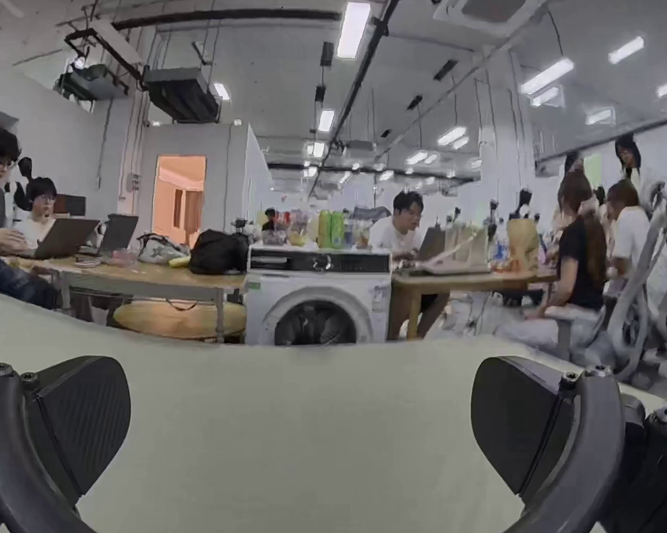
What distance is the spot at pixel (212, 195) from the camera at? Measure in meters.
5.693 meters, roughly.
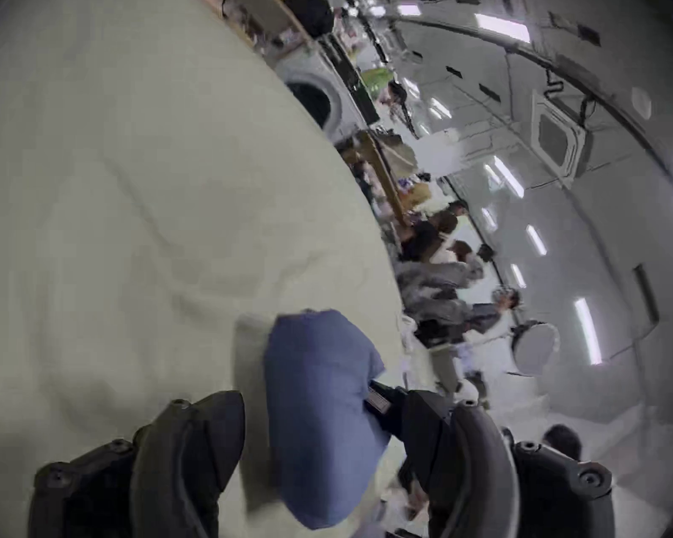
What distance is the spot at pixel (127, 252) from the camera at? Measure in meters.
0.085 meters, roughly.
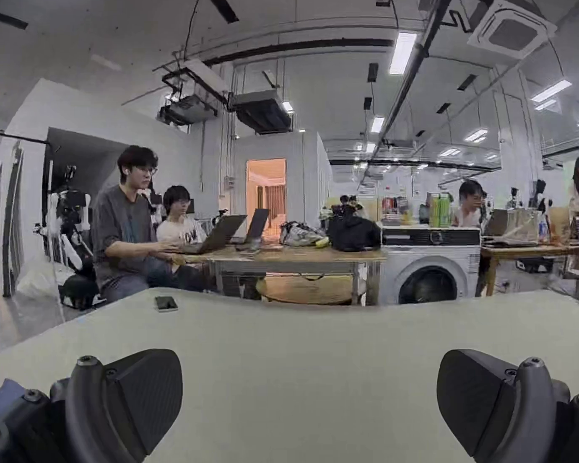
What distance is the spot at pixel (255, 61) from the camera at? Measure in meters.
5.266 meters, roughly.
